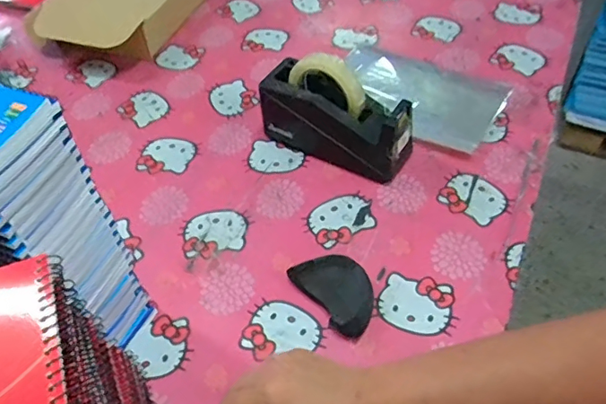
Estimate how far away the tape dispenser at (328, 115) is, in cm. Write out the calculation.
Opposite edges: (258, 84), (412, 144)
Physical size ≈ 22.1 cm
Size in the image = sqrt((412 - 258)^2 + (144 - 84)^2) = 165 px
Focal length ≈ 520 px
Depth = focal length * physical size / size in the image = 520 * 22.1 / 165 = 69.6 cm
